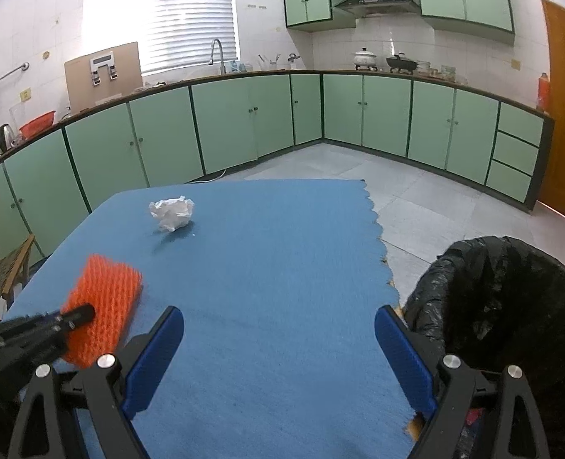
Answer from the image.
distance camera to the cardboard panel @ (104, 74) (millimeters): 1116
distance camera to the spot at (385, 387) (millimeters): 150
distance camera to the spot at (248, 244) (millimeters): 312
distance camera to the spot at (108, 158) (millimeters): 1230
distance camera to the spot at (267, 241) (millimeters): 312
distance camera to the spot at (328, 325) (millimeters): 207
